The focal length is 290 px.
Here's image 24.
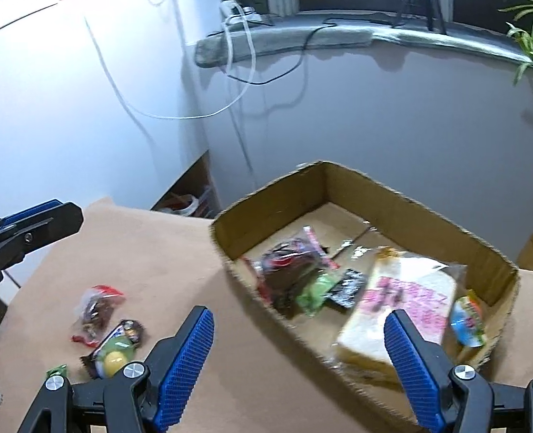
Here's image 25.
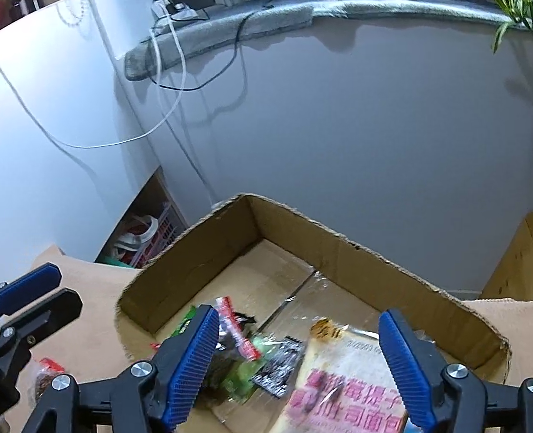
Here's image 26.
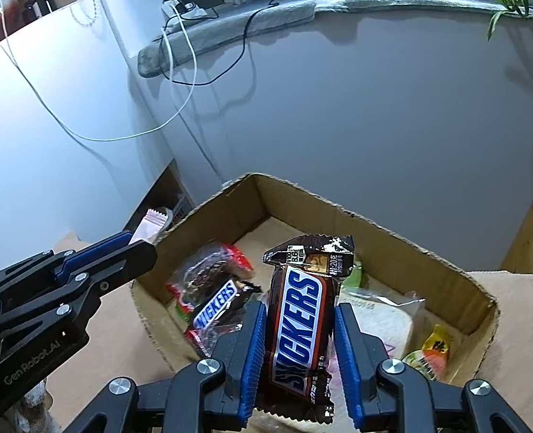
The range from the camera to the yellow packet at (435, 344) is 15.6 cm.
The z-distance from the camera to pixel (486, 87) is 39.4 cm.
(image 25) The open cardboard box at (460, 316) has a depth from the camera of 15.1 cm.
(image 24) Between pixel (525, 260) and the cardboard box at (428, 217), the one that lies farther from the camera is pixel (525, 260).
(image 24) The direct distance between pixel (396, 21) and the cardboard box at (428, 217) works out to 51.5 cm.
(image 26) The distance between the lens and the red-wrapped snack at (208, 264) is 26.3 cm.
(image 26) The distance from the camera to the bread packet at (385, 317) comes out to 17.6 cm.
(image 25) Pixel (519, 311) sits 17.9 cm from the camera.
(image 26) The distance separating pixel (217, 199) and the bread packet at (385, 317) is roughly 19.0 cm.
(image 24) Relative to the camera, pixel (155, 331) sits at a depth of 27.5 cm.
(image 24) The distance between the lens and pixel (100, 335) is 27.4 cm.
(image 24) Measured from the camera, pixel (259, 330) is 26.1 cm away.
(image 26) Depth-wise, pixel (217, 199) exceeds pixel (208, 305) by 4.8 cm.
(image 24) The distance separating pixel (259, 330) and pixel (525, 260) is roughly 80.1 cm.
